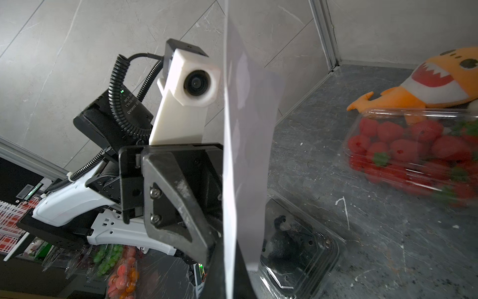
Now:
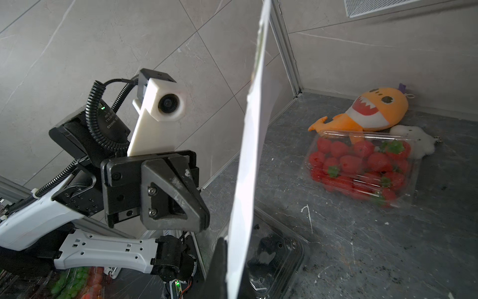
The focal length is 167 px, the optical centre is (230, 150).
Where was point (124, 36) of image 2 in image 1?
[140, 14]
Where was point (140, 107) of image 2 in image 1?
moved
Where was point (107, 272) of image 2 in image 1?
[138, 247]
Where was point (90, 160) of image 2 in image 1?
moved
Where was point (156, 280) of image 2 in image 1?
[181, 261]
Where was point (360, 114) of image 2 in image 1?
[423, 86]
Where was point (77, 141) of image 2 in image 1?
moved
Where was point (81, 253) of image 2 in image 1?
[110, 232]
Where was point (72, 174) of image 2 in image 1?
moved
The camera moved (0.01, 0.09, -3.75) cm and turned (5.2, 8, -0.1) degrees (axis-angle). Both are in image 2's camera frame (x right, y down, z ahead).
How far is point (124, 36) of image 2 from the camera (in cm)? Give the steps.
Match in image 1: (140, 14)
Lens distortion: small, but non-square pixels can throw off triangulation
Estimated depth ≈ 48.6 cm
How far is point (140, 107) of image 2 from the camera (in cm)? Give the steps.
Match in image 1: it moved, so can't triangulate
Estimated depth ≈ 16.1 cm
